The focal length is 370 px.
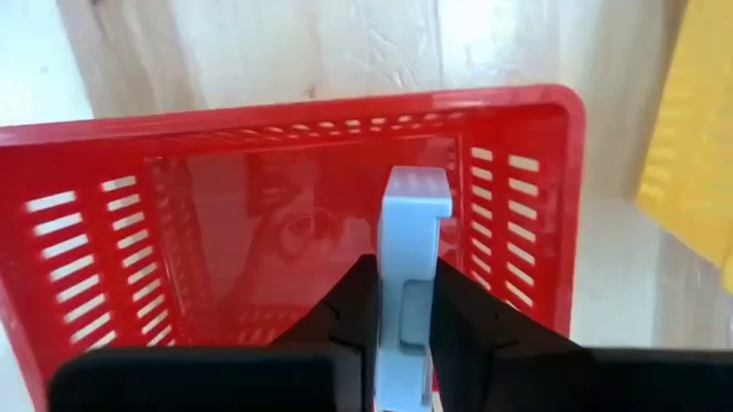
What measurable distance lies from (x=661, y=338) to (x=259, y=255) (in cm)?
18.5

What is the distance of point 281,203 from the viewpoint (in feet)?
0.493

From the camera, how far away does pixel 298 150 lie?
5.70 inches

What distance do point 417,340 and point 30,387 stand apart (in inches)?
4.31

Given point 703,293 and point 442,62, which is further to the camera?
point 703,293

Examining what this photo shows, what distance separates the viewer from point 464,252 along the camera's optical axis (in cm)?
15.7

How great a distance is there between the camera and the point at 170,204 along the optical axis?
0.149 meters

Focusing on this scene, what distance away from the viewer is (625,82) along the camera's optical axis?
5.54 inches

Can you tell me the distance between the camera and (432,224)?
0.282ft

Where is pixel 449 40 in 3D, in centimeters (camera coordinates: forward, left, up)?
(13.6, -3.0, 6.1)

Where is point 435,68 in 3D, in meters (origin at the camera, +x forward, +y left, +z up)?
(0.138, -0.026, 0.052)

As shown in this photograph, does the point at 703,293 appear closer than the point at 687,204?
No

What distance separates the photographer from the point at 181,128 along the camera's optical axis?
89 mm

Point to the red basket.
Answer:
(139,142)

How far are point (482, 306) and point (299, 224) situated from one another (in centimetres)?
9.5

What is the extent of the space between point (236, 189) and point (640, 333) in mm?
190

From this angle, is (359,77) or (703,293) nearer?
(359,77)

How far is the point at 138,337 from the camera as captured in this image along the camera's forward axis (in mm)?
139
